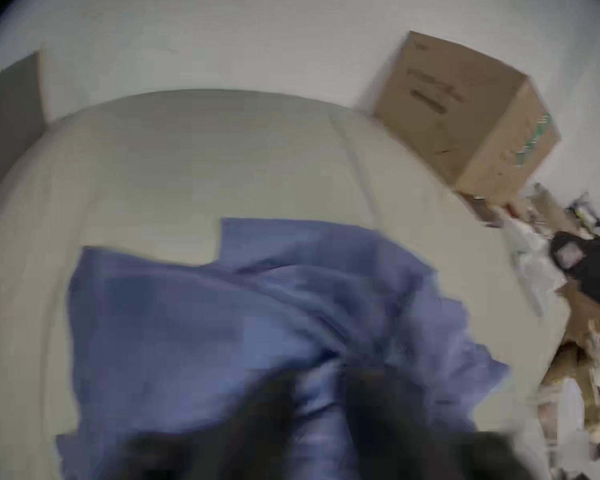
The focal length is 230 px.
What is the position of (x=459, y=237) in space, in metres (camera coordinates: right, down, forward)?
(0.371, -0.014, 0.447)

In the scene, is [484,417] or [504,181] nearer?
[484,417]

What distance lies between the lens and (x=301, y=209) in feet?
1.183

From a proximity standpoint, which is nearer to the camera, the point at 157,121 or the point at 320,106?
the point at 157,121

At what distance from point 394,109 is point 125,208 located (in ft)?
3.415

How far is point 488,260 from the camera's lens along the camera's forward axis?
0.430 metres

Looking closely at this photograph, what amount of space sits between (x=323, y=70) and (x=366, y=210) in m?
0.771

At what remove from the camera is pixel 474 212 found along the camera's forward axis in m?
0.592

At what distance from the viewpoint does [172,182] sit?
0.339m

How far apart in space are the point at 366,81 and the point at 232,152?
0.816 meters

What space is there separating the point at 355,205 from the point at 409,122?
669 millimetres

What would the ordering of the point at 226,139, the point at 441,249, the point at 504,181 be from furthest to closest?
the point at 504,181 > the point at 226,139 > the point at 441,249

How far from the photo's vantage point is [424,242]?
0.389 metres

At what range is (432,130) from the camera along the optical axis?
2.258 ft

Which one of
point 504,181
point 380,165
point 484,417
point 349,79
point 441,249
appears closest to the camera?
point 484,417

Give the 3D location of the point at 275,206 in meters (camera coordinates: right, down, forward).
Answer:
(-0.039, -0.053, 0.352)

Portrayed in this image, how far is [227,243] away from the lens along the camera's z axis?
26.8 centimetres

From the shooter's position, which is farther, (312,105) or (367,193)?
(312,105)

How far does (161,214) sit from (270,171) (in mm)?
207

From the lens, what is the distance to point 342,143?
59.0 centimetres

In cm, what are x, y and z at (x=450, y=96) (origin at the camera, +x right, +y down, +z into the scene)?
(50.7, -52.9, 58.6)

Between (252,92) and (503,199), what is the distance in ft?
3.787

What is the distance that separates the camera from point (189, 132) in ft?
1.511
